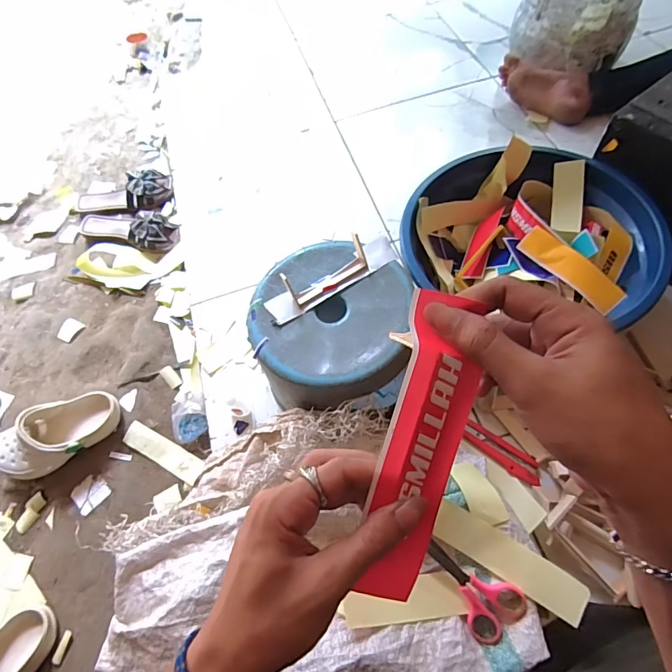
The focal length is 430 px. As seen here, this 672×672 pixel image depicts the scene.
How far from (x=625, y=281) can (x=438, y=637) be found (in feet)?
1.741

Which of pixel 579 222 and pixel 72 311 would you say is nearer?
pixel 579 222

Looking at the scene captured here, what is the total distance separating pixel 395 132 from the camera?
94.8cm

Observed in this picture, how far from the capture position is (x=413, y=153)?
908 millimetres

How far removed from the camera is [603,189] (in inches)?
25.64

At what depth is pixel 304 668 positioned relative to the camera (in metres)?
0.423

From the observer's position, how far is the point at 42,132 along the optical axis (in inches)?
48.24

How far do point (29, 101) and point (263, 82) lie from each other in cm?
77.8

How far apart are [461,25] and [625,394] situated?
49.51 inches

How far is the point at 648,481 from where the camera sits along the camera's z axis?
18.5 centimetres

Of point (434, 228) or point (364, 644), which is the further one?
point (434, 228)

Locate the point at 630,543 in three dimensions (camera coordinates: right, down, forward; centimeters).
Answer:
(14.6, 10.3, 21.3)

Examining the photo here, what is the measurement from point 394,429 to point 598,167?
2.056 feet

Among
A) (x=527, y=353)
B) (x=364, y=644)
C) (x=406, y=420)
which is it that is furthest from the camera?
(x=364, y=644)

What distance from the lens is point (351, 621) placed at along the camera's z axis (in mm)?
443

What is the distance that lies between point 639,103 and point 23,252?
1.279 meters

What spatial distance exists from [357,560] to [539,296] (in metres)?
0.169

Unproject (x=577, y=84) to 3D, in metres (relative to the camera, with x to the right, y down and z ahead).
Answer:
(0.479, -0.499, 0.850)

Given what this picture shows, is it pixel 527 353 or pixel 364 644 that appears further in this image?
pixel 364 644

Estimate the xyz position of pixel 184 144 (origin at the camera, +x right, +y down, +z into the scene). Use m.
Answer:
(-0.363, -0.458, 1.028)

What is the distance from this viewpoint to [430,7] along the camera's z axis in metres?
1.170

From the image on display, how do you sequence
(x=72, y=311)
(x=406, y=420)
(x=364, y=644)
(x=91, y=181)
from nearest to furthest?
1. (x=406, y=420)
2. (x=364, y=644)
3. (x=72, y=311)
4. (x=91, y=181)

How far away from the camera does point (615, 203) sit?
0.638 metres
